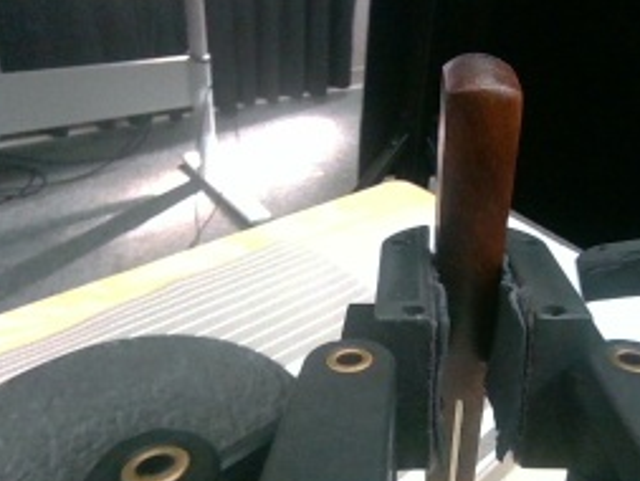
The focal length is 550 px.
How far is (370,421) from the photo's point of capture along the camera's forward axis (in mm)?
58

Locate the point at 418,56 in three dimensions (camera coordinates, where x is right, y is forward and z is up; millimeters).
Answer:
(260, 1427, 479)

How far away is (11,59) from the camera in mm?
1803

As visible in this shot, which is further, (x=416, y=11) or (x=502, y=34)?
(x=416, y=11)

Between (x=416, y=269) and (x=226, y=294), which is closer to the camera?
(x=416, y=269)

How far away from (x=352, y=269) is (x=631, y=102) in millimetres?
783

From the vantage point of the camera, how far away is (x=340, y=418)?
58 millimetres

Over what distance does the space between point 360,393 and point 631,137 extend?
1.103 meters

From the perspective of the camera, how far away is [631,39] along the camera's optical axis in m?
0.935

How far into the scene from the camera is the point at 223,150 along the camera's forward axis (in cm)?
213.0

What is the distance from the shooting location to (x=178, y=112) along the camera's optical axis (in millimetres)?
2335

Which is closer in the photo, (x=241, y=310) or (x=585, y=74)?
(x=241, y=310)

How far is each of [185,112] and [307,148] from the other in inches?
21.47

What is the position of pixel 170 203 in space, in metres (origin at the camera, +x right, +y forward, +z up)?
(-0.449, 1.791, 0.111)

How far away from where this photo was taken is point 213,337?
0.368 meters

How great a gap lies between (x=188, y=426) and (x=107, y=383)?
0.057 metres

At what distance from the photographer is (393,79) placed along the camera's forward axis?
149.4 centimetres

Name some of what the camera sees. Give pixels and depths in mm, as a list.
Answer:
- wooden-handled fork (476, 206): 83 mm
